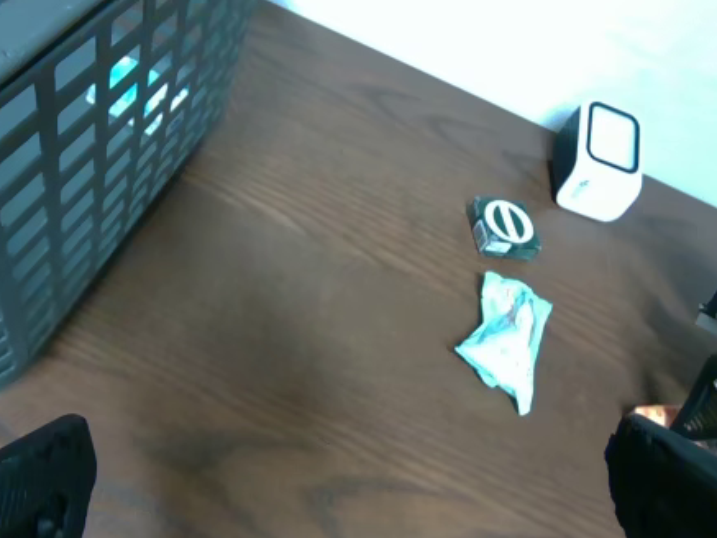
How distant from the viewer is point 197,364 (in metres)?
0.389

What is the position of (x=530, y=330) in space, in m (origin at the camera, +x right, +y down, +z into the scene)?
(0.150, 0.053, 0.468)

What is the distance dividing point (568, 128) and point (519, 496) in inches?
17.76

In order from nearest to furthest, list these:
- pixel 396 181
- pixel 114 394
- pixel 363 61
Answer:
pixel 114 394 < pixel 396 181 < pixel 363 61

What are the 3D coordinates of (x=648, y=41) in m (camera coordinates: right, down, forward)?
(0.342, -0.268, 0.626)

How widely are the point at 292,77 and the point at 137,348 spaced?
1.226ft

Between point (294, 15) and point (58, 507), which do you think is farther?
point (294, 15)

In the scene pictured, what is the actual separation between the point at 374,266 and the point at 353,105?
227mm

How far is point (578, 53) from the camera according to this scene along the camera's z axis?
653 millimetres

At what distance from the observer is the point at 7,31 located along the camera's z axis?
154 mm

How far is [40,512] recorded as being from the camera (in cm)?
8.4

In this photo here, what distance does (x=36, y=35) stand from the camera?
0.516 feet

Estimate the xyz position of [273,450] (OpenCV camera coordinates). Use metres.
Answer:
(-0.060, 0.127, 0.373)

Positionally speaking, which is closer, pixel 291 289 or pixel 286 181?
pixel 291 289

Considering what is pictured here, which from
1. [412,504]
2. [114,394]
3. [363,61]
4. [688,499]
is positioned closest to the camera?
[688,499]

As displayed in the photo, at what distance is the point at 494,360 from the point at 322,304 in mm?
151

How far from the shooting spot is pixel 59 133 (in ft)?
0.750

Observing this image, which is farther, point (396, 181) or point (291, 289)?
point (396, 181)

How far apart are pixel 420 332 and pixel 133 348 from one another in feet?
0.772

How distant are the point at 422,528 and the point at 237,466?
0.138m

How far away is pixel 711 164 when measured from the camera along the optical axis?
72.4 cm

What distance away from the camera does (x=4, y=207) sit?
19.7 cm

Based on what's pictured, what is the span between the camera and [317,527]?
14.00 inches
